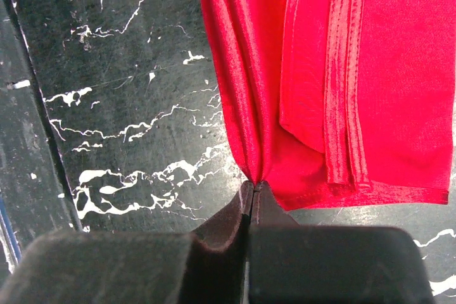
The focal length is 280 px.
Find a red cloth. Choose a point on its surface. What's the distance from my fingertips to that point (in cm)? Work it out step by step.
Where the fingertips would meet: at (254, 187), depth: about 14.9 cm
Red cloth: at (334, 66), depth: about 16.6 cm
Forward = object depth - fingertip depth = 16.6 - 14.9 = 1.7 cm
Right of the fingertips: about 4.8 cm
Down from the fingertips: about -7.1 cm
Straight-line distance = sqrt(forward^2 + right^2 + down^2) = sqrt(1.7^2 + 4.8^2 + (-7.1)^2) = 8.7 cm
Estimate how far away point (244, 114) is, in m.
0.146
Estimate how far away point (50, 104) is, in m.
0.219
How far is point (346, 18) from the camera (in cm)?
16.6
